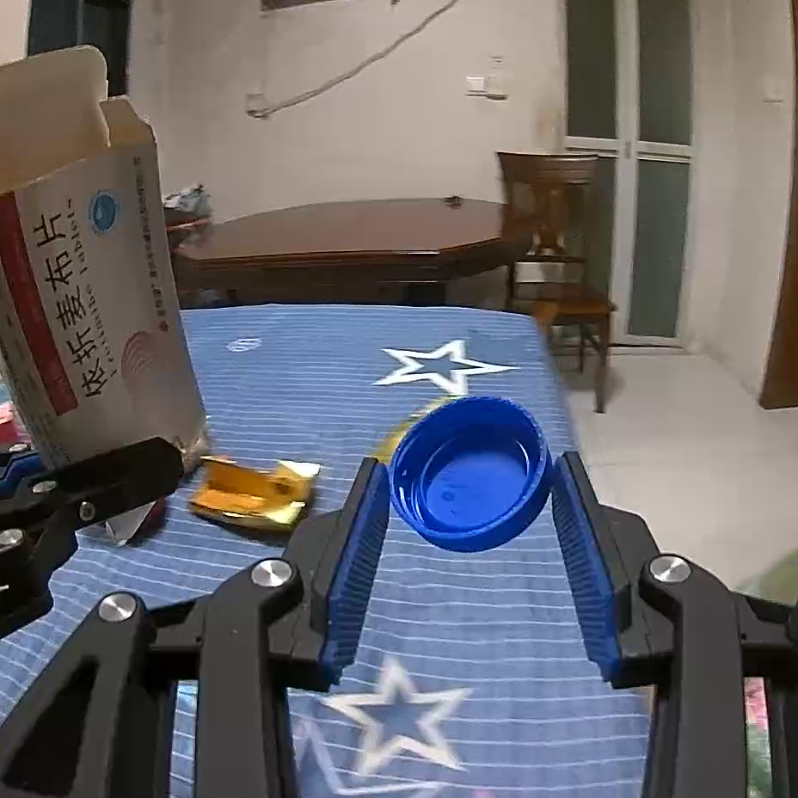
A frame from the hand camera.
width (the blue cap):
4cm
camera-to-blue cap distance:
12cm
